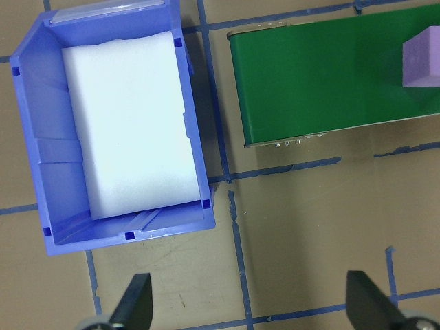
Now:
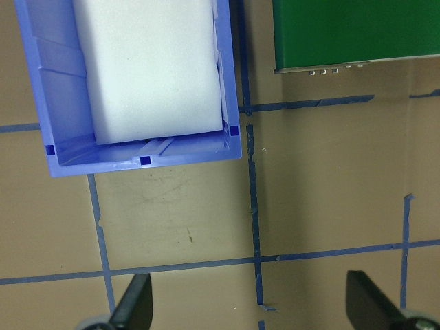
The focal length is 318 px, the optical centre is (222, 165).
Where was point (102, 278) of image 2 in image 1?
out of view
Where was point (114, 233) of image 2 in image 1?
[110, 302]
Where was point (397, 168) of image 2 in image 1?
[373, 223]
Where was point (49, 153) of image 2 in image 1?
[46, 234]
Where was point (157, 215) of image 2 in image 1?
hidden
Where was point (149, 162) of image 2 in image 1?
[133, 237]
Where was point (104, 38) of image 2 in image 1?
[98, 128]
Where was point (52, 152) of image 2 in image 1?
[49, 234]
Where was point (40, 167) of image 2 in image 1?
[42, 243]
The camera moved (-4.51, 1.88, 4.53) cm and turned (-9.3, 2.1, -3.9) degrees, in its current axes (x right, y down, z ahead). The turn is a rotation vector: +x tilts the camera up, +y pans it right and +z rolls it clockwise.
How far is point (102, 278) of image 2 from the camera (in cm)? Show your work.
Same point in image 1: out of view, so can't triangulate
Depth ≈ 50.7 cm
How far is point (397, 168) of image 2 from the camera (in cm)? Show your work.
Same point in image 1: (373, 223)
Lens distortion: small
Without the rotation = (373, 223) rotated by (9.3, -2.1, 3.9) degrees = (354, 180)
Shift in x = 354 - 397 = -43 px
Pixels from centre = 354 - 222 = 132 px
Depth = (focal length · move right - pixels from centre · move ahead) / shift = (318 · (-4.51) - 132 · 4.53) / (-43) = (-1434.18 - 597.96) / (-43) = -2032.14 / (-43) = 47.3 cm
